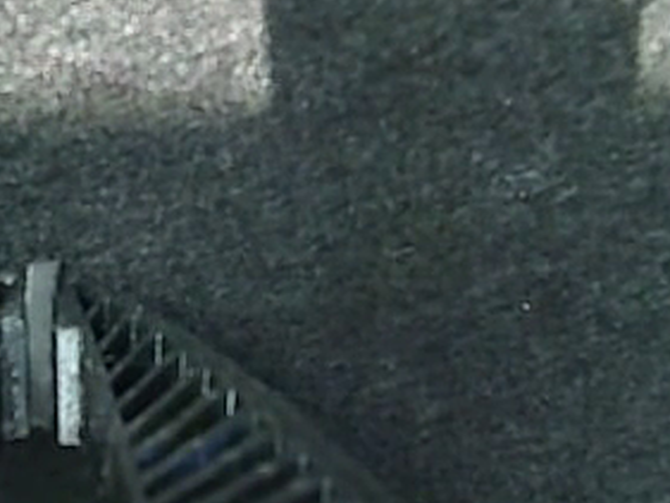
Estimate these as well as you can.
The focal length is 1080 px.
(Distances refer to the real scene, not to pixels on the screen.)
Next, the distance between the point at x=289, y=89 and the point at x=358, y=179. Answer in a sentence.
The point at x=289, y=89 and the point at x=358, y=179 sit about 1.4 cm from each other.

How far back from the lens is the point at x=91, y=280? Answer in a sentence.
The distance between the lens and the point at x=91, y=280 is 13.4 cm.

Let me check the distance from the point at x=382, y=349 to the point at x=127, y=113. Answer in a sentence.
Measured point to point, the point at x=382, y=349 and the point at x=127, y=113 are 4.5 cm apart.

